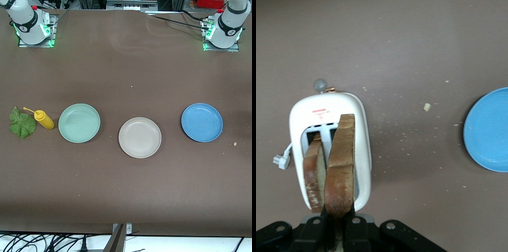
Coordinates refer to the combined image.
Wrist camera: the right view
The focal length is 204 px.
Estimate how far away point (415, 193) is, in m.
0.520
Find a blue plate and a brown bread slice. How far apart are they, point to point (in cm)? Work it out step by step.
Blue plate: pixel (495, 128), depth ≈ 47.9 cm
Brown bread slice: pixel (340, 162), depth ≈ 13.1 cm
Gap across the image ≈ 34.7 cm
Depth gap = 47.9 − 13.1 = 34.8 cm
Straight-line distance = √(gap across the image² + depth gap²) = √(34.7² + 34.8²) = 49.1 cm
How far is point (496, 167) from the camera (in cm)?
48.2
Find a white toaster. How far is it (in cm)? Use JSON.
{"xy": [360, 123], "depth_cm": 35.1}
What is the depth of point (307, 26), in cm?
47.6
